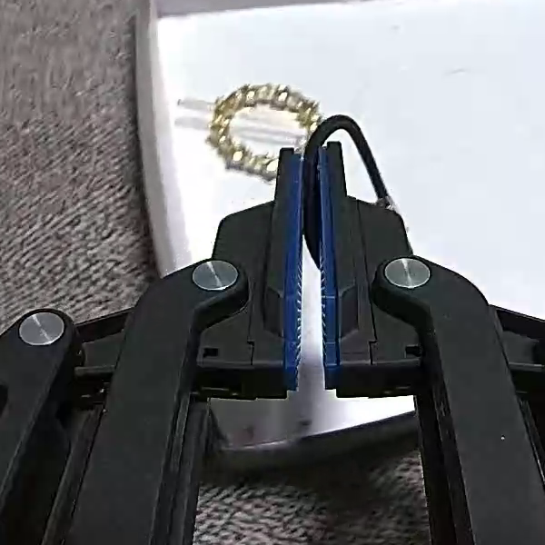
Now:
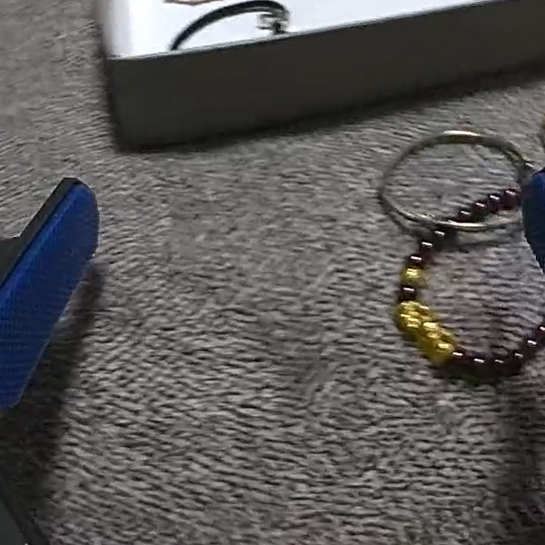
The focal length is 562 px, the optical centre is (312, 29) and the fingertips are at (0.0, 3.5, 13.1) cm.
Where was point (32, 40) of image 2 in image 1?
[37, 227]
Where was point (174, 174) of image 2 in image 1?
[291, 527]
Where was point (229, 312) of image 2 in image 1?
out of view
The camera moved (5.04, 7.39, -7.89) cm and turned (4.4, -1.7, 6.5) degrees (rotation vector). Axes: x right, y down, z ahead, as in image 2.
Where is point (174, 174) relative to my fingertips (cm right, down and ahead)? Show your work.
Same point in image 1: (291, 527)
Lens distortion: too large to triangulate
Depth by eye: about 16.0 cm
Right of the camera: about -4.1 cm
Down from the camera: about 4.3 cm
Offset = (right, down, depth) - fingertips = (-4.1, 4.3, 16.0) - (0.0, 3.5, 13.1) = (-4.1, 0.8, 2.9) cm
Between the fingers? no
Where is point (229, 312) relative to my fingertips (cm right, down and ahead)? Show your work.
Same point in image 1: out of view, so can't triangulate
Depth by eye: about 11.9 cm
Right of the camera: about -2.0 cm
Down from the camera: about 6.7 cm
Offset = (right, down, depth) - fingertips = (-2.0, 6.7, 11.9) - (0.0, 3.5, 13.1) = (-2.0, 3.2, -1.2) cm
Between the fingers? no
